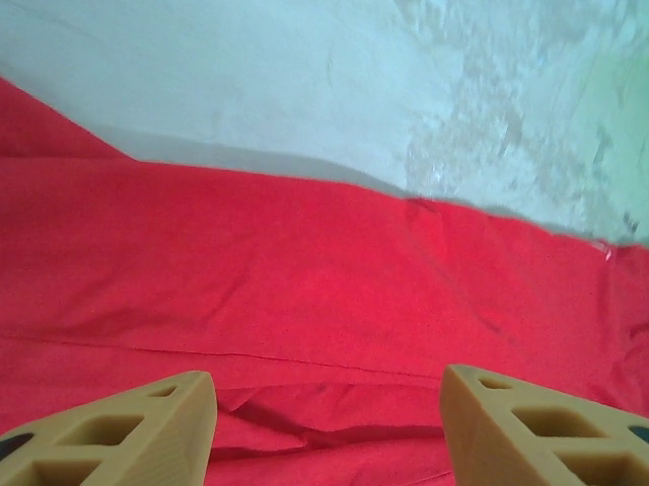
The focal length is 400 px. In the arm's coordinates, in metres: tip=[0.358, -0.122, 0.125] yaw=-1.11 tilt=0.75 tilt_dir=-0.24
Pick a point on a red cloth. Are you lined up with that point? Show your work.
Red cloth: pixel (326, 299)
Going straight down, the gripper lands at: (213, 335)
Error right in the picture ≈ 0.056 m
Error up in the picture ≈ 0.014 m
Picture right, in the arm's axes = (cos(yaw), sin(yaw)) = (cos(-1.11), sin(-1.11)) = (0.445, -0.896)
Picture up, in the arm's axes = (-sin(yaw), cos(yaw)) = (0.896, 0.445)
Move = error right × picture right + error up × picture up = 0.056 × (0.445, -0.896) + 0.014 × (0.896, 0.445) = (0.037, -0.044) m
New position = tip + move = (0.358, -0.122) + (0.037, -0.044) = (0.395, -0.166) m
Distance to move = √(0.037² + (-0.044)²) = 0.057 m
Lined up (within 0.02 m)? 0.057 ≥ 0.02, so no
